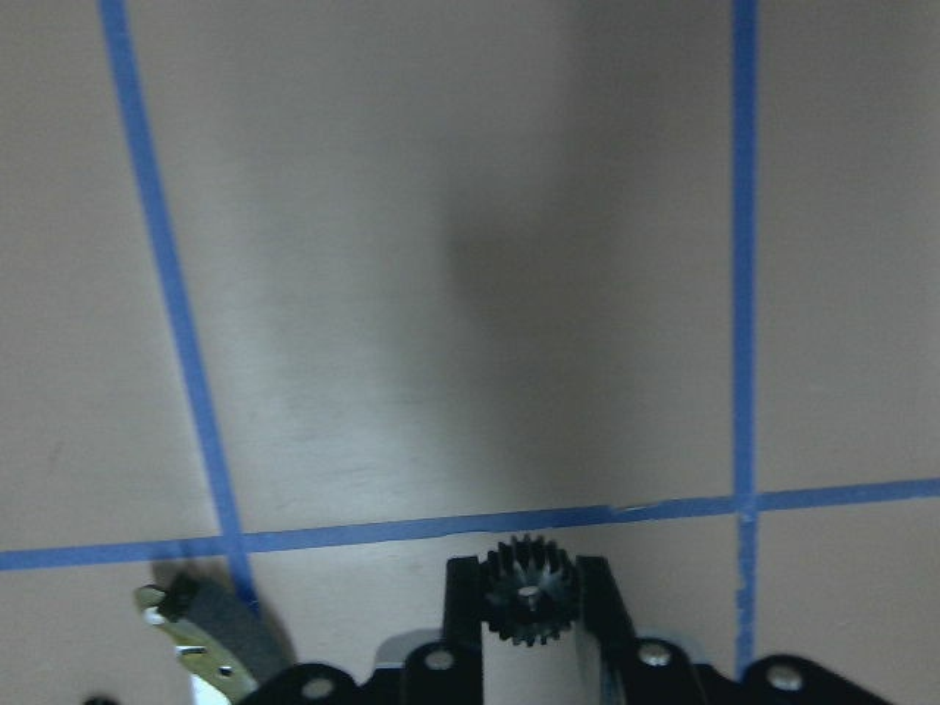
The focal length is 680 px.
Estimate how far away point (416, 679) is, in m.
0.11
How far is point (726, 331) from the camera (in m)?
0.29
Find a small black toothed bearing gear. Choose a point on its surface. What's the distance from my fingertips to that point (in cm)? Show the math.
Where the fingertips would meet: at (526, 599), depth ≈ 16.0 cm
Small black toothed bearing gear: at (530, 576), depth ≈ 15.1 cm
Forward = object depth - fingertip depth = 15.1 - 16.0 = -0.9 cm
Right of the fingertips ≈ 0.0 cm
Down from the fingertips ≈ -0.8 cm
Straight-line distance = √(forward² + right² + down²) = √((-0.9)² + 0.0² + (-0.8)²) = 1.2 cm
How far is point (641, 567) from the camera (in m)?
0.32
